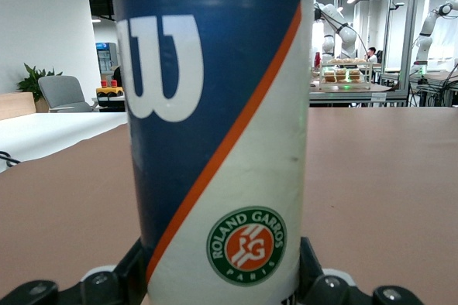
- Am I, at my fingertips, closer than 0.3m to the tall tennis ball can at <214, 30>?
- yep
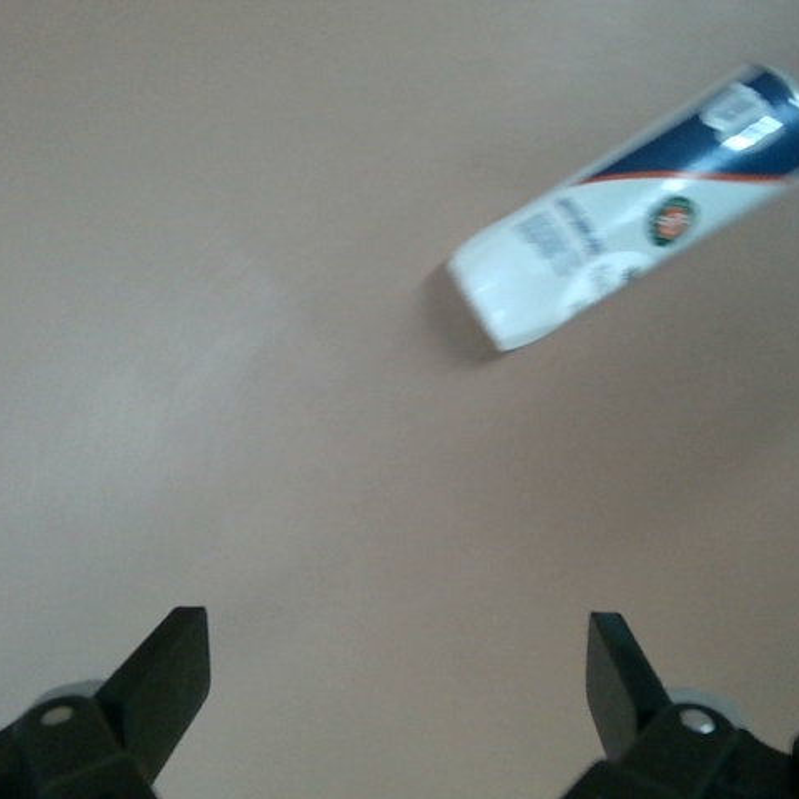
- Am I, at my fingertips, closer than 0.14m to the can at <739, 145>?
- nope
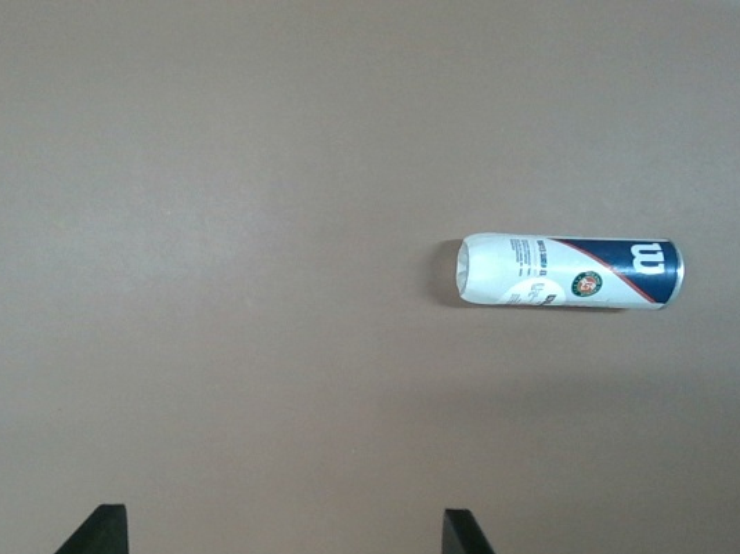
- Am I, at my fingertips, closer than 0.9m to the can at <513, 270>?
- yep
